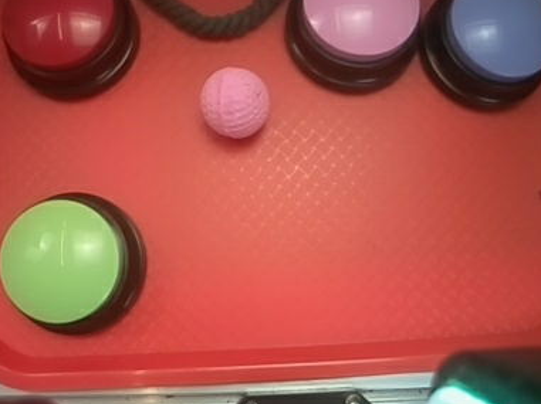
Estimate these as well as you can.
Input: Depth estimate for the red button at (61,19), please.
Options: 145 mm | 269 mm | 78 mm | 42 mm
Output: 269 mm
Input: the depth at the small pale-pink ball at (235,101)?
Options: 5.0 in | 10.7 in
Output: 10.7 in
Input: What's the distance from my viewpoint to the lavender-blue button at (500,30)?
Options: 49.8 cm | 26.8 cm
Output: 26.8 cm
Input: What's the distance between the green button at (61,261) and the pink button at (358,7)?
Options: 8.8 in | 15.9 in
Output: 8.8 in
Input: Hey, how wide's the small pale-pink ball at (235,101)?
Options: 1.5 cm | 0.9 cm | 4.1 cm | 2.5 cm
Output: 4.1 cm
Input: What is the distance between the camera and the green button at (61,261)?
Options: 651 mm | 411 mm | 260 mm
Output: 260 mm
